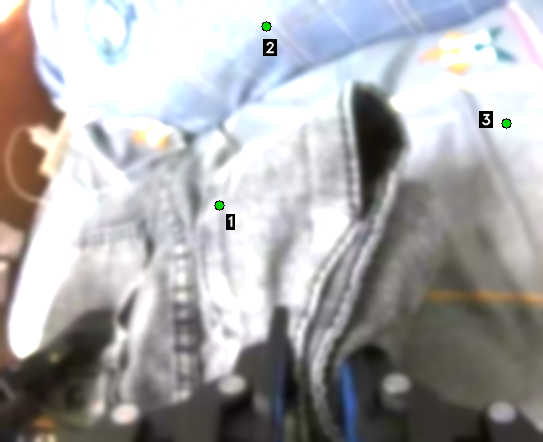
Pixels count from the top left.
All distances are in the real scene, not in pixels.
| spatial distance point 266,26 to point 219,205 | 37.1 centimeters |
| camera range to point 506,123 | 23.3 centimeters |
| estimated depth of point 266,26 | 42.2 centimeters |
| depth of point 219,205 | 15.3 centimeters |
